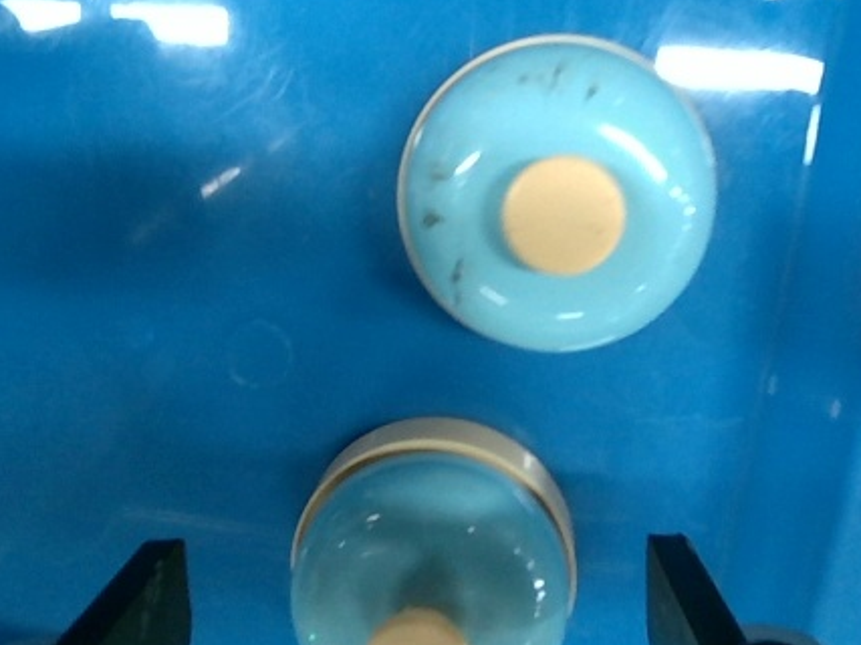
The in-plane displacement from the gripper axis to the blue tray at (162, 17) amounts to 0.056 metres left and 0.113 metres up.
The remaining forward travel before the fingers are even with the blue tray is 0.021 metres.
